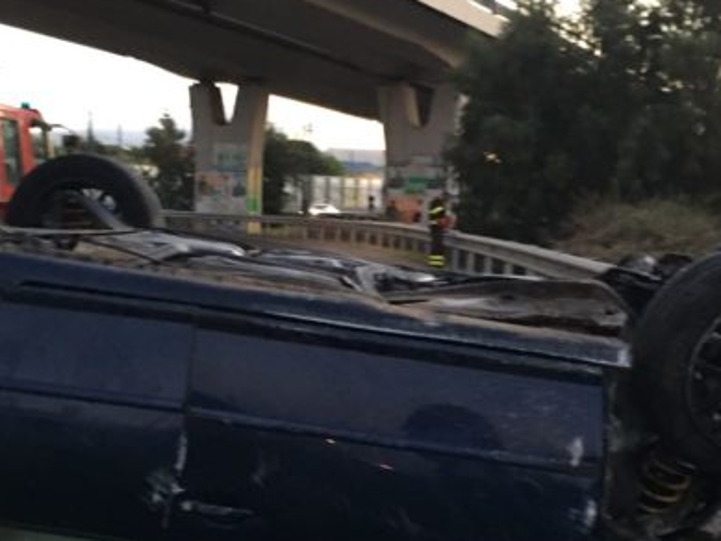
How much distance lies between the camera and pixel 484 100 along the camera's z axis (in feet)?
103

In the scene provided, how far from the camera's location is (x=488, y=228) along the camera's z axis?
101 feet

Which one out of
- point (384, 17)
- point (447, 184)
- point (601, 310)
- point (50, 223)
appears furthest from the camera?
point (384, 17)

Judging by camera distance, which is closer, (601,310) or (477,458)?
(477,458)

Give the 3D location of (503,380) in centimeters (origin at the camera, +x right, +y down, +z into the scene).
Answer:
(41, 31, 323)

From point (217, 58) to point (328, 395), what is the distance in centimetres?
5249

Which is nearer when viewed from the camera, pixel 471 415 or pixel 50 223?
pixel 471 415

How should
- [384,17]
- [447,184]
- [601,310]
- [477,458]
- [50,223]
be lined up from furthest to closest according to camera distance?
[384,17] > [447,184] > [50,223] > [601,310] > [477,458]

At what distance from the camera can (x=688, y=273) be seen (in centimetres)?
372

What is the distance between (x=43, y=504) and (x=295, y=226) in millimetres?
38186

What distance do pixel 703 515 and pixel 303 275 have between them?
1627mm

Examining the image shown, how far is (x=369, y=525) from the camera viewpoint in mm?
3179

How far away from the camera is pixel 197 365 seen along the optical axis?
127 inches

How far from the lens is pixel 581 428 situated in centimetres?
319

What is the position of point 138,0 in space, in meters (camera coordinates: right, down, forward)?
(-7.77, -9.42, 40.89)

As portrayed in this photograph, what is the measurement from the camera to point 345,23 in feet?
144

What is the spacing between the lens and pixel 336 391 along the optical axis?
10.5 feet

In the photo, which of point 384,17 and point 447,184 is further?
point 384,17

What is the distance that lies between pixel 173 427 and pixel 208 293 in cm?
40

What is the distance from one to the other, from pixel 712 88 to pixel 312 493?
27.9m

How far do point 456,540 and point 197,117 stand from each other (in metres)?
61.0

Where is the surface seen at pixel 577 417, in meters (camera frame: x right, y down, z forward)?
(0.62, 0.42, 3.20)

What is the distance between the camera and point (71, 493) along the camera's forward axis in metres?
3.22
